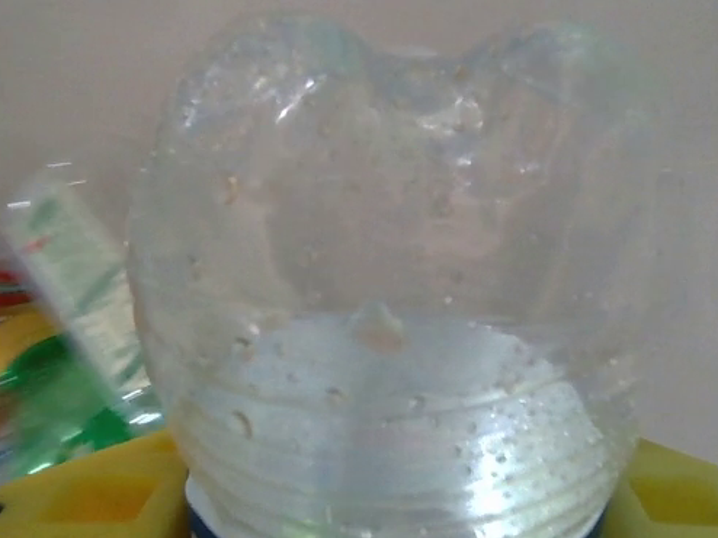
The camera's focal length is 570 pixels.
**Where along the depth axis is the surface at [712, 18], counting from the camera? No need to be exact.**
Approx. 18 centimetres

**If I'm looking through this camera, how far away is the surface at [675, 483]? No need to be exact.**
Approx. 7 centimetres

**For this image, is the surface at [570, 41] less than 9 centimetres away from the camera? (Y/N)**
N

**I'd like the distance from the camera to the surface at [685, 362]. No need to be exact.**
Approx. 19 centimetres

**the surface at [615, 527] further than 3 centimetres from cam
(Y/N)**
Y

